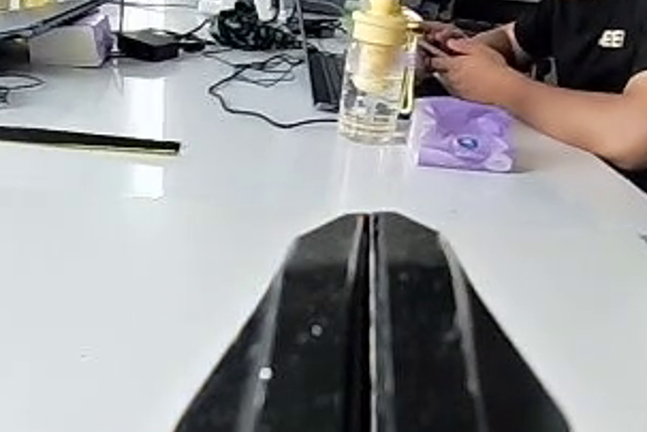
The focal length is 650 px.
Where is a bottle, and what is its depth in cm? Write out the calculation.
Location: (379, 48)
Endpoints: (346, 59), (407, 68)
Apparent size = sqrt((407 - 346)^2 + (68 - 59)^2) = 62 px
True size ≈ 7.6 cm
Distance = focal length * true size / apparent size = 650 * 7.6 / 62 = 79.7 cm
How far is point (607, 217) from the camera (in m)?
0.699
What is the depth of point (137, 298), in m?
0.442
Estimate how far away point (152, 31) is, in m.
1.186
